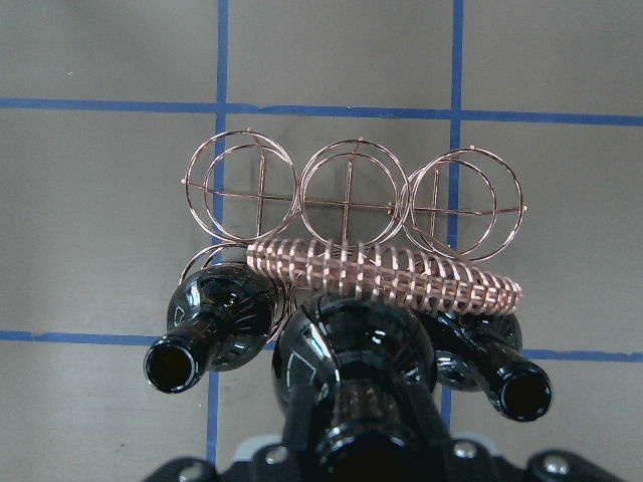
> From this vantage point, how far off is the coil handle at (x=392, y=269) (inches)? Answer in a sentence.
Seen from the camera, the coil handle at (x=392, y=269) lies at a depth of 6.2 in.
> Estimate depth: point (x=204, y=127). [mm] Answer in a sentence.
Along the camera's viewing axis, point (x=204, y=127) is 470 mm out.
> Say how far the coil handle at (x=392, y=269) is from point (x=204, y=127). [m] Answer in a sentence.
The estimated distance from point (x=204, y=127) to the coil handle at (x=392, y=269) is 0.368 m.
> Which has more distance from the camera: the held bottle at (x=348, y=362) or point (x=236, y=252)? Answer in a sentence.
From the camera's viewpoint, the farther of point (x=236, y=252) and the held bottle at (x=348, y=362) is point (x=236, y=252).
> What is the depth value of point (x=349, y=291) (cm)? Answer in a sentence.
Measured from the camera, point (x=349, y=291) is 15.7 cm away.
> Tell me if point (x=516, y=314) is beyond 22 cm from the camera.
yep
